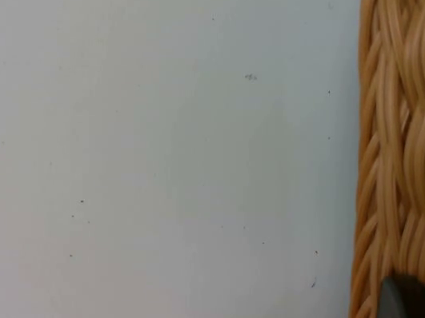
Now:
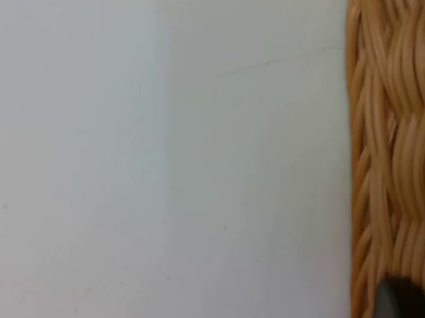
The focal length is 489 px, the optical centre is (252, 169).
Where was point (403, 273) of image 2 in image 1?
moved
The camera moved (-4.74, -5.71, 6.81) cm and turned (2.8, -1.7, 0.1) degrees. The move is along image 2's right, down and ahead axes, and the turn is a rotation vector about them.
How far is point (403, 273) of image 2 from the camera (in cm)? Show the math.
In image 1: it moved, so can't triangulate
Depth by eye ≈ 13.1 cm
